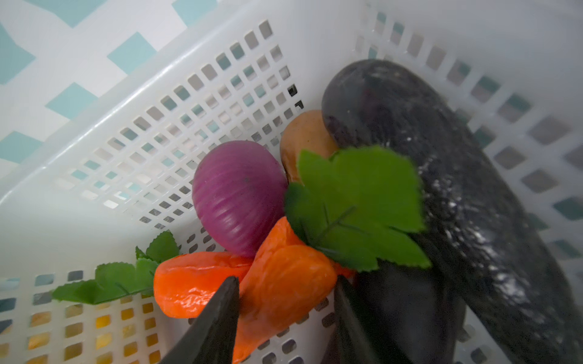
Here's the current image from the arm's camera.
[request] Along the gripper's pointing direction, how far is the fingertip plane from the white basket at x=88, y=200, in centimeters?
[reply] around 5.9 cm
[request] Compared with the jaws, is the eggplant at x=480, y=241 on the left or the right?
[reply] right
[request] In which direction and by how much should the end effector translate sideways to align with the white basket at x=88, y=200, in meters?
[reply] 0.137 m left
